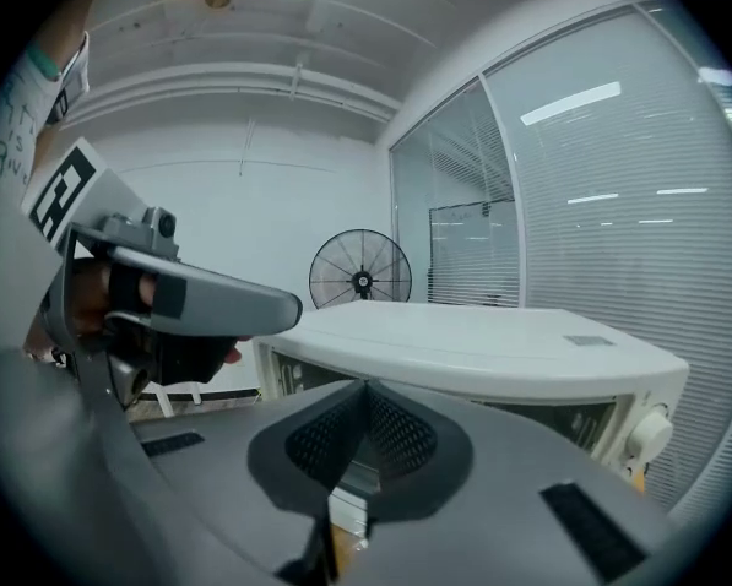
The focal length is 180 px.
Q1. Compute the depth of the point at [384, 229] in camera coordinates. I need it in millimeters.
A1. 1738mm

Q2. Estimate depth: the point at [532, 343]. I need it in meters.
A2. 0.117m

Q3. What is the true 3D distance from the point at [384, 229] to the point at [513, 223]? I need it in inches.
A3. 46.8in

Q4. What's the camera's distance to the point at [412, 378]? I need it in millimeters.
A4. 115mm

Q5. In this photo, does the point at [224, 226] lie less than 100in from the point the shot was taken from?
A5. yes

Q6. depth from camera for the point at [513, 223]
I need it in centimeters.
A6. 71.3cm

